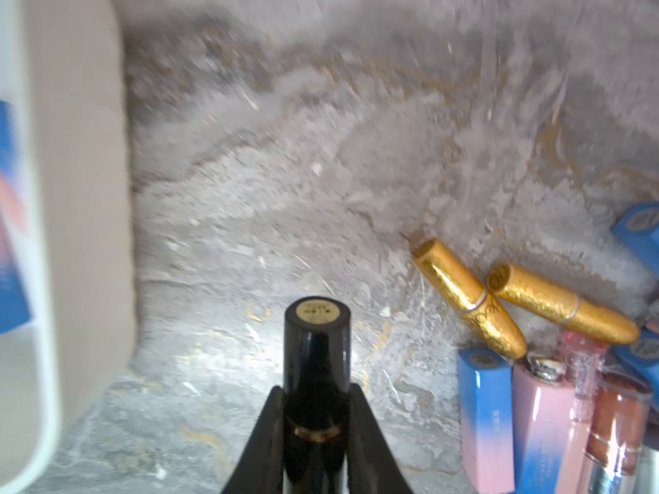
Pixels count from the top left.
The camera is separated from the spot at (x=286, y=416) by 80 mm.
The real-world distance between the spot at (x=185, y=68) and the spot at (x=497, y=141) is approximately 173 mm.
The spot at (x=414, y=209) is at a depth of 157 mm.
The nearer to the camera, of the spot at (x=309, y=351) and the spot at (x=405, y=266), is the spot at (x=309, y=351).
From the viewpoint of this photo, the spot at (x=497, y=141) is 151 mm away.
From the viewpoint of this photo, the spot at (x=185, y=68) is 148 mm away.
